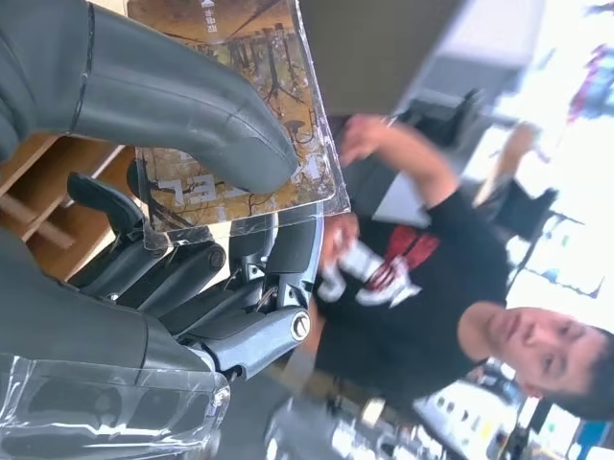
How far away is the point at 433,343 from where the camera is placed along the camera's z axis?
0.944 metres

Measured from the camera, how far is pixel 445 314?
3.122ft

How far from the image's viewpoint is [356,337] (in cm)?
100.4

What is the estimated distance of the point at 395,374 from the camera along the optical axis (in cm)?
95.7
